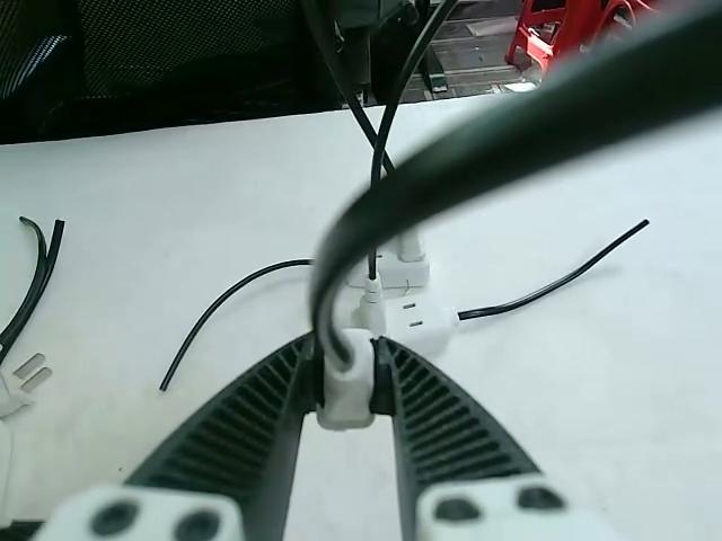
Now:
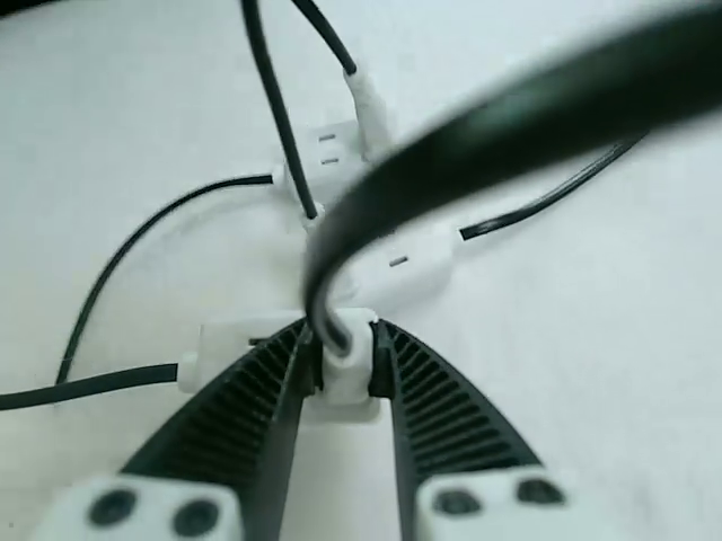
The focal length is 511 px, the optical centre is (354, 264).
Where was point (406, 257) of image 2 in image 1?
[421, 322]
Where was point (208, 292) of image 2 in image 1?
[279, 329]
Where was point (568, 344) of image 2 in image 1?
[526, 395]
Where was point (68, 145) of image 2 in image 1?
[190, 221]
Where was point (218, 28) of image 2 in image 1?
[306, 162]
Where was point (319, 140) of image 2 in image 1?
hidden
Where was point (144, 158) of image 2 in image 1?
[244, 237]
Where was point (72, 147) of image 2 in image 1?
[193, 222]
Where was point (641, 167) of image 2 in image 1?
[584, 290]
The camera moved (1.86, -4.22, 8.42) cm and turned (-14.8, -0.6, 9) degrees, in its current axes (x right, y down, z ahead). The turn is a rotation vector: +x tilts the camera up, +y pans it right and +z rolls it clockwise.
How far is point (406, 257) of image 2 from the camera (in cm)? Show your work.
Same point in image 1: (421, 322)
Lens distortion: small
With the camera's turn undone = (421, 322) rotated by (14.8, 0.6, -9) degrees = (425, 178)
Shift in y = 178 - 257 = -79 px
Pixels from centre = 178 - 264 = -86 px
Depth = (focal length * move down - pixels from centre * move ahead) / shift = (511 * (-4.22) - (-86) * 8.42) / (-79) = (-2156.42 - (-724.12)) / (-79) = -1432.3 / (-79) = 18.1 cm
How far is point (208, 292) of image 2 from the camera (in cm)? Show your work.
Same point in image 1: (279, 329)
Lens distortion: small
With the camera's turn undone = (279, 329) rotated by (14.8, 0.6, -9) degrees = (285, 207)
Shift in y = 207 - 292 = -85 px
Pixels from centre = 207 - 264 = -57 px
Depth = (focal length * move down - pixels from centre * move ahead) / shift = (511 * (-4.22) - (-57) * 8.42) / (-85) = (-2156.42 - (-479.94)) / (-85) = -1676.48 / (-85) = 19.7 cm
